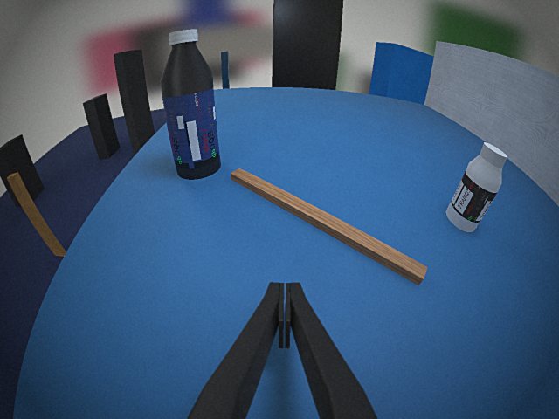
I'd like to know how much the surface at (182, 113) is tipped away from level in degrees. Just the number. 90
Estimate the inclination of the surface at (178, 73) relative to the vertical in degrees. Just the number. 26
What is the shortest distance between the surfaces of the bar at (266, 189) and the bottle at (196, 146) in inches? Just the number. 1
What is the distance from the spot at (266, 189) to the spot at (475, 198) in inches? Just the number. 9
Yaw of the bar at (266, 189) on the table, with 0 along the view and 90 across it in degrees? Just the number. 51
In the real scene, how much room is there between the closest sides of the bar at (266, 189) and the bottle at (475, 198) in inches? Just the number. 4
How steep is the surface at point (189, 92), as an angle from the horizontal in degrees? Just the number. 89
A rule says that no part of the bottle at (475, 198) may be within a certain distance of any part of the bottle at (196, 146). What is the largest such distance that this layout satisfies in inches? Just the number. 11
